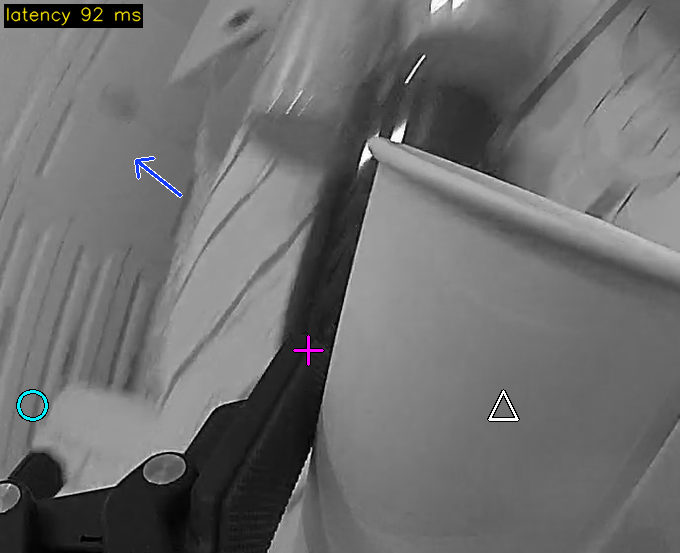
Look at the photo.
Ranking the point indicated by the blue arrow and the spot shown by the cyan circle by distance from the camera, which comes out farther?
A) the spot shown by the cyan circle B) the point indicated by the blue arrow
B) the point indicated by the blue arrow
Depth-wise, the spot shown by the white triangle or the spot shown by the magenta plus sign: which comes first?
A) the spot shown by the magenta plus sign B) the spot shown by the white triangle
B) the spot shown by the white triangle
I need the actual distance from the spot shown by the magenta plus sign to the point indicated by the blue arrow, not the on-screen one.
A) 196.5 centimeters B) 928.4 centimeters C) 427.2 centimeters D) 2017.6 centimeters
A) 196.5 centimeters
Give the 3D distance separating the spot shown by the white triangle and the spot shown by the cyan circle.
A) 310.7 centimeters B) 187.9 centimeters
B) 187.9 centimeters
